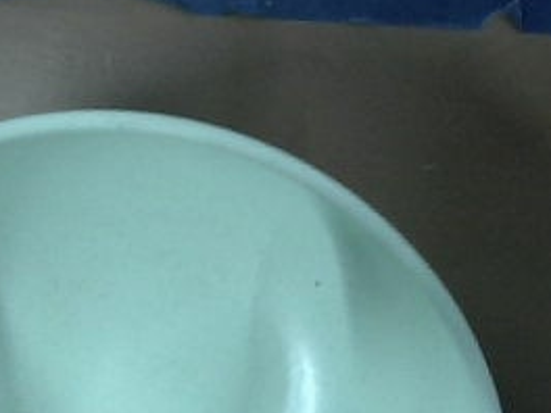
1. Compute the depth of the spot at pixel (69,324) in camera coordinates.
21.7cm
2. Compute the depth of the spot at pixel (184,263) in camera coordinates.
21.2cm
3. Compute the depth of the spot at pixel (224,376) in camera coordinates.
21.8cm
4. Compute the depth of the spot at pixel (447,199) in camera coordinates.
20.9cm
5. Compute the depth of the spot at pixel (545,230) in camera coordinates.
21.0cm
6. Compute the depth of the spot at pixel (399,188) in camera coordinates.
21.0cm
